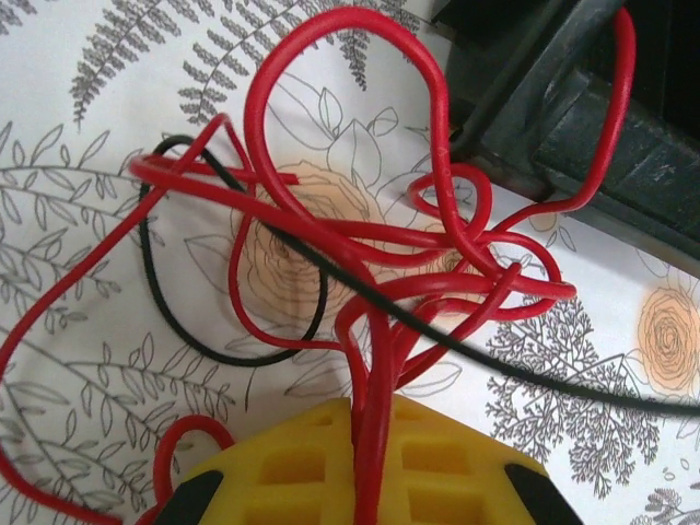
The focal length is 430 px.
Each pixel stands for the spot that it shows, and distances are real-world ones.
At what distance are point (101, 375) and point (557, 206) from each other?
0.106 metres

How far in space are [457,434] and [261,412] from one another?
4.5 cm

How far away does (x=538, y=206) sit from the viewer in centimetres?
10.8

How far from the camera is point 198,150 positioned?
9.4cm

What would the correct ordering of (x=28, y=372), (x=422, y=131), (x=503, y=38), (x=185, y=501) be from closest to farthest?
(x=185, y=501) → (x=28, y=372) → (x=503, y=38) → (x=422, y=131)

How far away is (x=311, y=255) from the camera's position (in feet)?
0.219

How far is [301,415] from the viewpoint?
0.082m

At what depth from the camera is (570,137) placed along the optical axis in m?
0.091

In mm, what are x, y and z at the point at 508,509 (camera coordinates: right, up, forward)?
(20, -31, 54)

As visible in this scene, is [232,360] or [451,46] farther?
[451,46]

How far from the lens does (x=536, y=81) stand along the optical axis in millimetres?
85

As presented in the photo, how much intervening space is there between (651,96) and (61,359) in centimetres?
19.8

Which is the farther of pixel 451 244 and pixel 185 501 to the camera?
pixel 451 244

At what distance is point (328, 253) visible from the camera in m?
0.067

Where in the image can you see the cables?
(361,246)

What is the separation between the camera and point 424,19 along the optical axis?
4.94 inches

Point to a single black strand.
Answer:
(219, 357)

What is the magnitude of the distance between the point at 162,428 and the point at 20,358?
29mm

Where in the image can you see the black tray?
[613,153]

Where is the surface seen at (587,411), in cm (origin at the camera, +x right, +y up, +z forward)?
(7.7, -4.9, 13.9)
